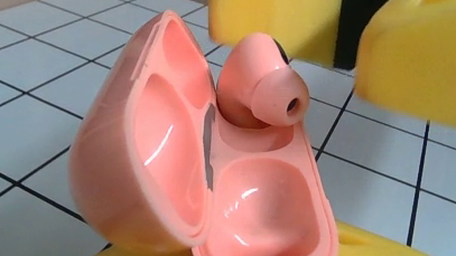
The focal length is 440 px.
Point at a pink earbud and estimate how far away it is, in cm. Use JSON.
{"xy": [262, 93], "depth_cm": 8.7}
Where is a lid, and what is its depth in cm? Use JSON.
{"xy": [140, 149], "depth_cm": 6.0}
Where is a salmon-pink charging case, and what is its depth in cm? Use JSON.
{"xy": [167, 179], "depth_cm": 6.5}
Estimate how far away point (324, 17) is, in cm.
13.4
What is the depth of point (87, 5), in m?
0.708
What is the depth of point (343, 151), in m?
0.466
